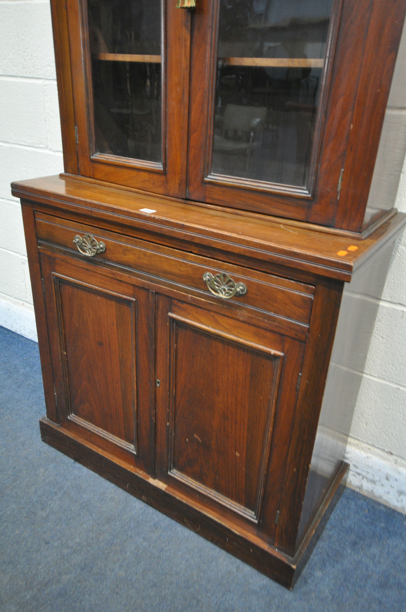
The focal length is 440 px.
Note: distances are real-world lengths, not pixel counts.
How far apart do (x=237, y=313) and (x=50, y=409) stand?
911mm

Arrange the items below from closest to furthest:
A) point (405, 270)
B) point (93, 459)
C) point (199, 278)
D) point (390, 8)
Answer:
1. point (390, 8)
2. point (199, 278)
3. point (405, 270)
4. point (93, 459)

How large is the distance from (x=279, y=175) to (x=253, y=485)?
0.79 meters

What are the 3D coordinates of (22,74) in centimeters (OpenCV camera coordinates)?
(-70, -90, 172)

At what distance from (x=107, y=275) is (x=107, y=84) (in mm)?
528

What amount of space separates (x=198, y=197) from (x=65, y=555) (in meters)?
1.06

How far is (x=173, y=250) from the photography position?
1062 mm

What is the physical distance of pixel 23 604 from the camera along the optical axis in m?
1.12

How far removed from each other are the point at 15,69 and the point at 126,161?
883mm

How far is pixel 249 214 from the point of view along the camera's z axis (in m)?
1.06

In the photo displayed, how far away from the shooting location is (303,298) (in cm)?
91

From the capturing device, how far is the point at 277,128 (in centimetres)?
100

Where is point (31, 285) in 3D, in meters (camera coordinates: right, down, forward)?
(-0.66, -0.08, 1.70)

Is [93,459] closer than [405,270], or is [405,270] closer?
[405,270]

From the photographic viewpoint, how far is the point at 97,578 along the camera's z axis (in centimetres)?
119

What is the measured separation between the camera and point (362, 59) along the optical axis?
0.85 m

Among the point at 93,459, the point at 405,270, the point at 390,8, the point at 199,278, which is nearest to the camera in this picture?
the point at 390,8

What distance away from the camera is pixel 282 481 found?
3.59ft

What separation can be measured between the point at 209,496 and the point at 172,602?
271 mm

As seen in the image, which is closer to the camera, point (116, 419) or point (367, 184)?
point (367, 184)

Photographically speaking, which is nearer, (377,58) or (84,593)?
(377,58)

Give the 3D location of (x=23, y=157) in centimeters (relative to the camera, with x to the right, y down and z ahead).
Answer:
(-76, -63, 187)

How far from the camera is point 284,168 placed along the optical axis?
3.31ft
